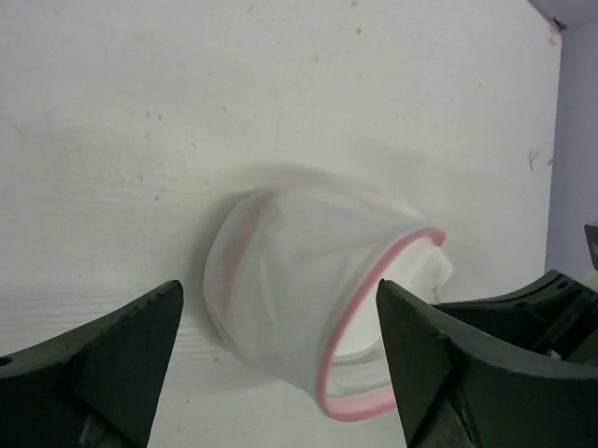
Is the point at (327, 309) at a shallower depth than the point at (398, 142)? Yes.
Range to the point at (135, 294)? 255 millimetres.
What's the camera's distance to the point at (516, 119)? 594 millimetres.
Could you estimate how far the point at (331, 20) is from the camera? 352 millimetres.
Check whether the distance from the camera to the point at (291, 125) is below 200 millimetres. No.
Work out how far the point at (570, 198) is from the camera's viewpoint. 702 millimetres.
